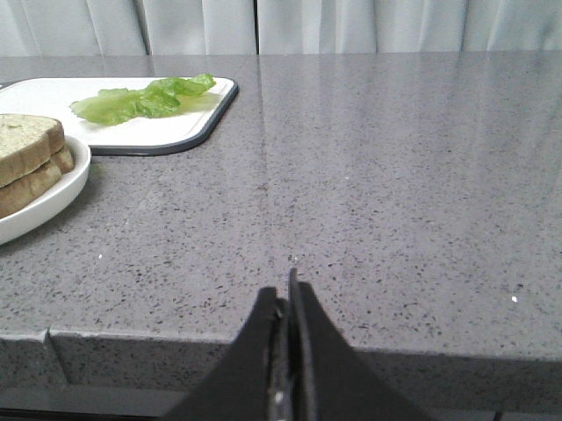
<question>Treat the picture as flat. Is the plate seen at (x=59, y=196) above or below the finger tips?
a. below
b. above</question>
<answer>b. above</answer>
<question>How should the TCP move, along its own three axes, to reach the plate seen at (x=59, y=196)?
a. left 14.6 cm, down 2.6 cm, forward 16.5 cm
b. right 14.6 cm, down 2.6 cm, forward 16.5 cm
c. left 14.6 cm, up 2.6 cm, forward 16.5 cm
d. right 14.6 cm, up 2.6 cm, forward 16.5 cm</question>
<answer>a. left 14.6 cm, down 2.6 cm, forward 16.5 cm</answer>
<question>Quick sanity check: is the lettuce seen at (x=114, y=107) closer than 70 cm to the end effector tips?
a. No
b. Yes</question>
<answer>b. Yes</answer>
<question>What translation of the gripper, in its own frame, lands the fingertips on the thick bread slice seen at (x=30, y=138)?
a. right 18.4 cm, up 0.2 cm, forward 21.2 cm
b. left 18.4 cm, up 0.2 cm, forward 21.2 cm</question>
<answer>b. left 18.4 cm, up 0.2 cm, forward 21.2 cm</answer>
